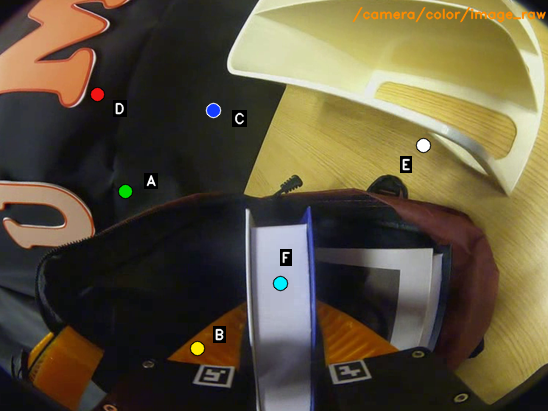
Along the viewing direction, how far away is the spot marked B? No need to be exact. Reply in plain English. About 8 centimetres.
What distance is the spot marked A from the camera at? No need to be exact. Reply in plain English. Depth: 43 centimetres.
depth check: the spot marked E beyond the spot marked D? No.
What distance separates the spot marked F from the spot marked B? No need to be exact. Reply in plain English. roughly 5 centimetres
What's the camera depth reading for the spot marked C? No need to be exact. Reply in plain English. Close to 42 centimetres.
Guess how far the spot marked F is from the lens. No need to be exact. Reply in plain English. Roughly 11 centimetres from the viewpoint.
